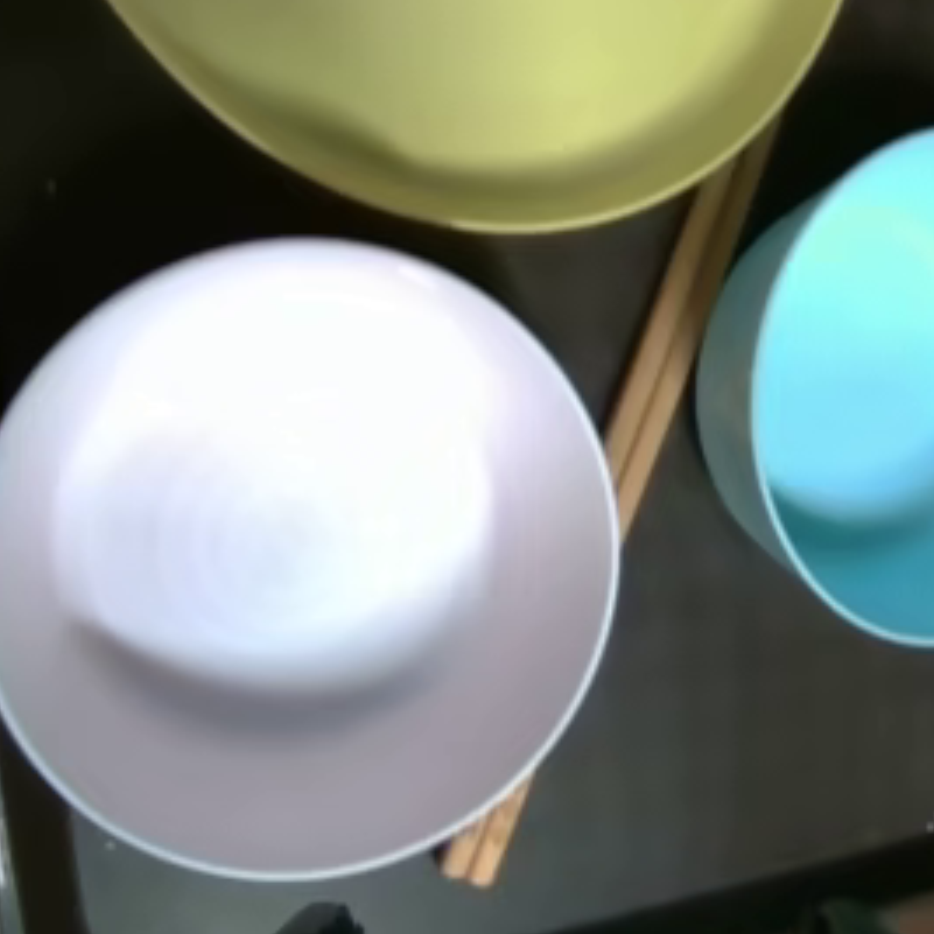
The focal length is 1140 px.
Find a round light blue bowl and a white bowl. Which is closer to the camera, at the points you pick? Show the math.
Round light blue bowl: pixel (925, 383), depth ≈ 31.4 cm
White bowl: pixel (295, 536), depth ≈ 25.0 cm
Compare the depths: 25.0 < 31.4
Answer: white bowl
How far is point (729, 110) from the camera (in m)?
0.263
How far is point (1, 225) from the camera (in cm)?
22.0
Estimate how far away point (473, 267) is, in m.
0.259
